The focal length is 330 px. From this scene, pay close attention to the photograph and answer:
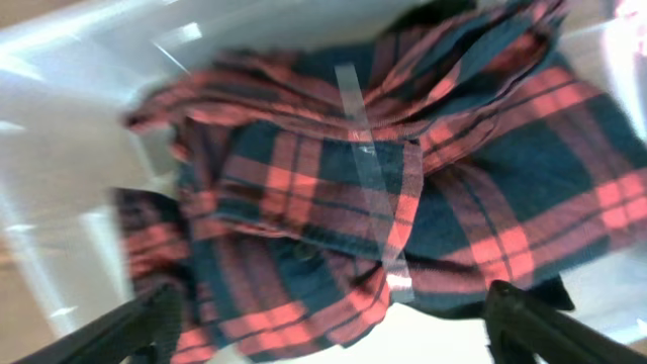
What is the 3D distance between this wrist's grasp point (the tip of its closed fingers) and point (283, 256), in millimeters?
94

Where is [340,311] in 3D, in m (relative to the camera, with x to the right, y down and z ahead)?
(0.008, 0.072, 0.182)

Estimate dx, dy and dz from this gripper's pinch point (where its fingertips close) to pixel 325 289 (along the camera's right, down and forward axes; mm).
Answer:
(0, 25, 86)

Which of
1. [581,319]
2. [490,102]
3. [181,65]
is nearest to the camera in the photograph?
[490,102]

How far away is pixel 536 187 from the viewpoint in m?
0.181

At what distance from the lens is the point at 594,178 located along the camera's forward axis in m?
0.182

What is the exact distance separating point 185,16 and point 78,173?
0.418 feet

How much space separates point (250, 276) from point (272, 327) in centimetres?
3.1

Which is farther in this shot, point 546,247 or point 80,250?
point 80,250

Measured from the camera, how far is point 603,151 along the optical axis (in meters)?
0.185

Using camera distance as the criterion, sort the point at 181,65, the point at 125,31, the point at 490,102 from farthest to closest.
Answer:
the point at 181,65 → the point at 490,102 → the point at 125,31

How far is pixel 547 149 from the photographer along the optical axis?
0.187 meters

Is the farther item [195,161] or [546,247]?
[195,161]

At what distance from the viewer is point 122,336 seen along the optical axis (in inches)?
2.84

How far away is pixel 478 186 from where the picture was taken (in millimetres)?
184

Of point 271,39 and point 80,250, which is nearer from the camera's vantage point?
point 80,250

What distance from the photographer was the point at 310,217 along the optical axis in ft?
0.622

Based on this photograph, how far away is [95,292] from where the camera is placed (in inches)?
7.77

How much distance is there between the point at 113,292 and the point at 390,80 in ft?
0.721

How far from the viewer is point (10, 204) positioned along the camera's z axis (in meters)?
0.173

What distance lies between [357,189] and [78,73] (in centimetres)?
17.8

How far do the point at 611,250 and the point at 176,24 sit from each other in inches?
11.04

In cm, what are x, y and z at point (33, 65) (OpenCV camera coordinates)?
(-15.2, -6.1, 16.9)

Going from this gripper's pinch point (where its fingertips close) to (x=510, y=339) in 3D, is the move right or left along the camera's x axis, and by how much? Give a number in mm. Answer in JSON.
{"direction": "right", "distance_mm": 44}

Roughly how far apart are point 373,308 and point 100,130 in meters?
0.233

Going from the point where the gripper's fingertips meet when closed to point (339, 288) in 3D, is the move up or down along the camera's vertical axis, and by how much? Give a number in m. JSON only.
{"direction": "down", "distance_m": 0.025}

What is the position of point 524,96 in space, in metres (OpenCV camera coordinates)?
(0.120, -0.052, 0.198)
